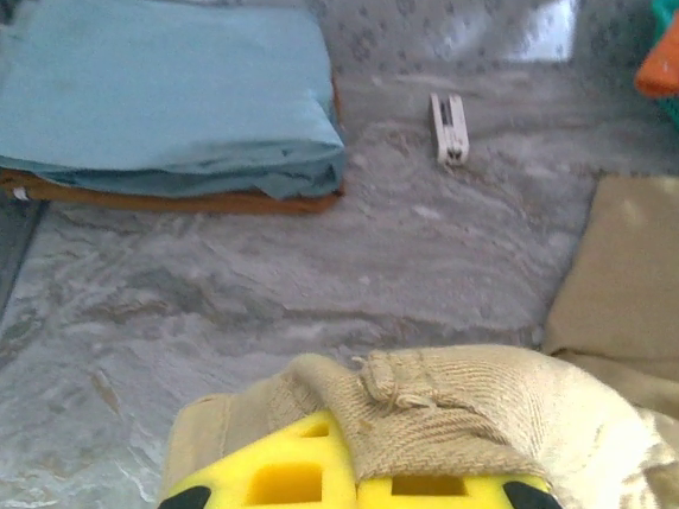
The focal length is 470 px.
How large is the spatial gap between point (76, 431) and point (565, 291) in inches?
18.61

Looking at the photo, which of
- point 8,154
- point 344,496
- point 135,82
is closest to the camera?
point 344,496

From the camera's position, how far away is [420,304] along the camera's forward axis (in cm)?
46.1

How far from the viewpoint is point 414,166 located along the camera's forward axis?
1.856 ft

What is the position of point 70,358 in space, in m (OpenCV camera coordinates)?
(-0.251, 0.098, 0.433)

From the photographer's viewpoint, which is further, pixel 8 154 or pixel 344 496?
pixel 8 154

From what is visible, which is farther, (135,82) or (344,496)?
(135,82)

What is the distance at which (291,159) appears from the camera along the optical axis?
0.472 metres

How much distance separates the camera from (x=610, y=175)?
556 millimetres

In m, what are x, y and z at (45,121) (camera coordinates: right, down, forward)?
(-0.286, -0.129, 0.453)

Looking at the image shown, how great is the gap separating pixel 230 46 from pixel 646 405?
0.551 metres

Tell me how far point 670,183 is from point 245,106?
0.495 m

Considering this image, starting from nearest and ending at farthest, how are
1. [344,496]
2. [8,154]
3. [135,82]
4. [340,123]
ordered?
1. [344,496]
2. [8,154]
3. [135,82]
4. [340,123]

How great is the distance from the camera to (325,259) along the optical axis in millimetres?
492

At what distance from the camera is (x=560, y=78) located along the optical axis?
0.659m

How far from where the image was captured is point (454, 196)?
53.9 cm

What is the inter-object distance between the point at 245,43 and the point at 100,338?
0.366m

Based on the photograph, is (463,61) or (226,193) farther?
(463,61)

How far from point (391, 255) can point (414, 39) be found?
342 mm

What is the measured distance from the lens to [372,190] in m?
0.545

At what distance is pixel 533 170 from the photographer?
1.840 feet

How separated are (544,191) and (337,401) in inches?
20.91

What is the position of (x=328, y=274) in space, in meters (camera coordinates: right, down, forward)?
(-0.012, 0.021, 0.481)
